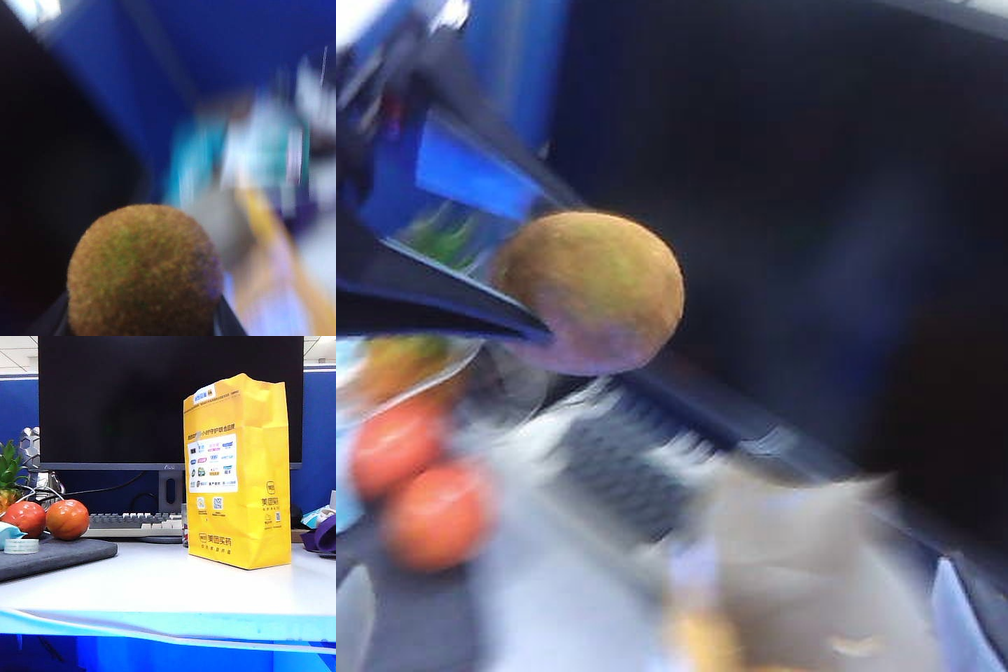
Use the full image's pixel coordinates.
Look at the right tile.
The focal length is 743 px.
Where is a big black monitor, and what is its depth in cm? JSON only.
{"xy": [895, 263], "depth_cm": 53.2}
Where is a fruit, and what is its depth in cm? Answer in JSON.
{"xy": [592, 290], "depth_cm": 23.4}
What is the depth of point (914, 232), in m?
0.52
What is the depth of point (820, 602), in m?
0.40
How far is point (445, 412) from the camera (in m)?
0.77
